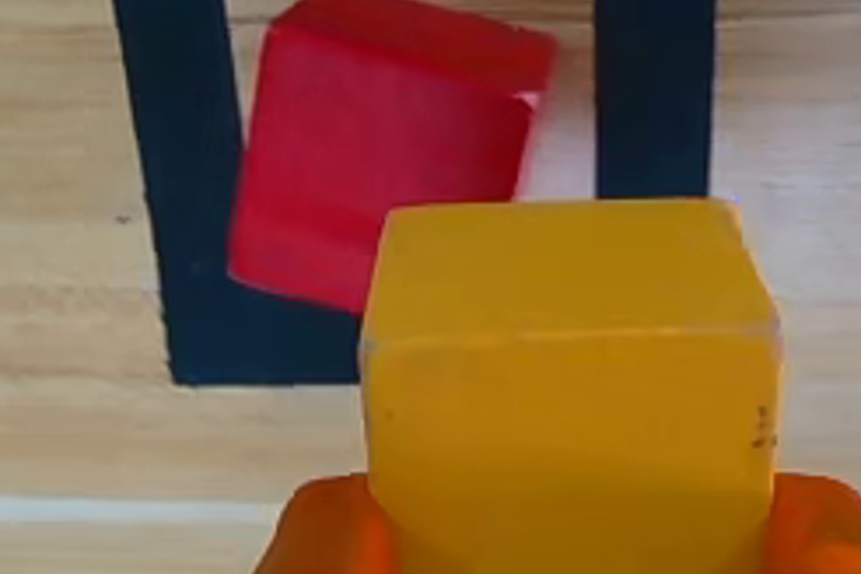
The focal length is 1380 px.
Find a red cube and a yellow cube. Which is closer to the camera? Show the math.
Red cube: at (397, 103), depth: about 19.3 cm
Yellow cube: at (568, 358), depth: about 12.6 cm
Compare the depths: 12.6 < 19.3
Closer: yellow cube
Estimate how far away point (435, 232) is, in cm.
14.6
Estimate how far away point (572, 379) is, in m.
0.127
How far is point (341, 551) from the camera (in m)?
0.127
